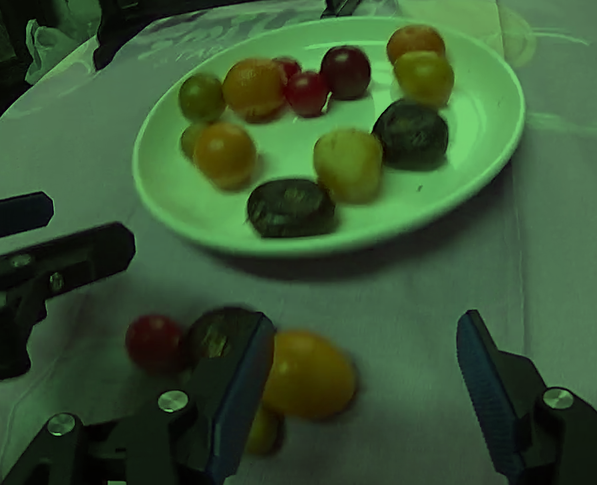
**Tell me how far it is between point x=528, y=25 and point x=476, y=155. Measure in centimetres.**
around 19.7 cm

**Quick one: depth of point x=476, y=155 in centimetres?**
around 21.2 cm

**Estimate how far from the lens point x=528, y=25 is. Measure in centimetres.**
around 29.0 cm

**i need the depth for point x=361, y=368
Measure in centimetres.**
around 16.8 cm

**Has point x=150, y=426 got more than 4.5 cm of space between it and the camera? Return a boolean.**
true

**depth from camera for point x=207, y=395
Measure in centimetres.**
around 8.6 cm

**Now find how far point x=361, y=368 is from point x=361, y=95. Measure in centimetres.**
around 19.9 cm

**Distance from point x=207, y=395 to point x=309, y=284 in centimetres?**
around 11.9 cm

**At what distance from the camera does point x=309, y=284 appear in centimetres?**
around 20.1 cm

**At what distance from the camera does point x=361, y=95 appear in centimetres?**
around 28.3 cm

